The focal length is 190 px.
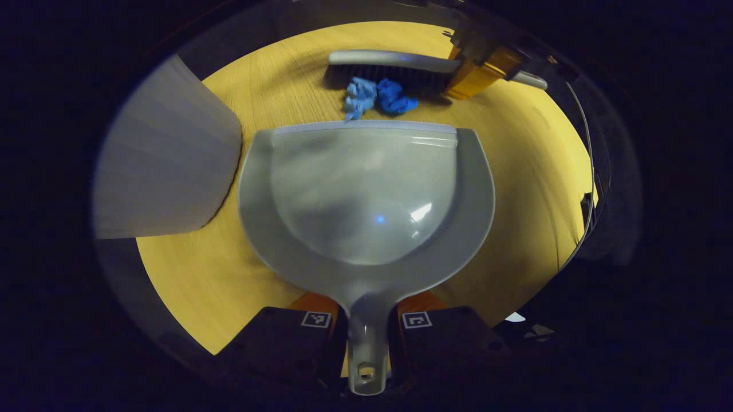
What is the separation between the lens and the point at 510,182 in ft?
0.57

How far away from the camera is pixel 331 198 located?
15.3cm

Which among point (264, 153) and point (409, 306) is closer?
point (409, 306)

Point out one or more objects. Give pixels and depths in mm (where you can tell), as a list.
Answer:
- yellow wooden desktop (189, 269)
- small broom (395, 63)
- grey dustpan (366, 194): 154 mm

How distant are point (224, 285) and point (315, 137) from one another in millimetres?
231

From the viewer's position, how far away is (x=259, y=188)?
0.14 m

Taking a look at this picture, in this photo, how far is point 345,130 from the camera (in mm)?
148

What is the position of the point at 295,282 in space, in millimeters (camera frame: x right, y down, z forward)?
(-47, 55, 105)

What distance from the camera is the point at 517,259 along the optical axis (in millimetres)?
171

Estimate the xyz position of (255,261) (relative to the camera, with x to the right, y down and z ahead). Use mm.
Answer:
(-120, 65, 165)

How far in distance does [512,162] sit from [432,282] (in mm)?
207

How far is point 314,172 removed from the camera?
15.2 cm

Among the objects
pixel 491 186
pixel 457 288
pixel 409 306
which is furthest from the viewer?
pixel 457 288

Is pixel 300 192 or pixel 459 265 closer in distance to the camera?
pixel 459 265

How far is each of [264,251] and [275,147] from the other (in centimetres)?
10.7

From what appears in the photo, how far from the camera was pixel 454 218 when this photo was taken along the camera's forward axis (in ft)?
0.47

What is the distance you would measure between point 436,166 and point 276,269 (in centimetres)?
16.1

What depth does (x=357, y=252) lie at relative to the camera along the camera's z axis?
14.8 cm
